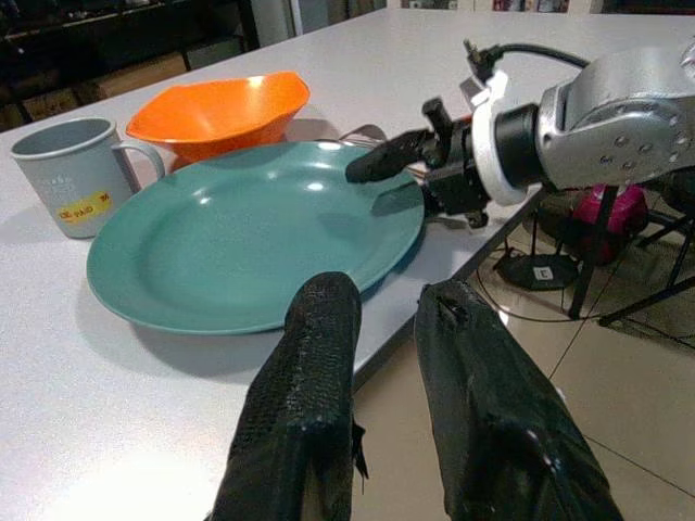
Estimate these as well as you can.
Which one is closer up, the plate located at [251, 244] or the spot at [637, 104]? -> The spot at [637, 104]
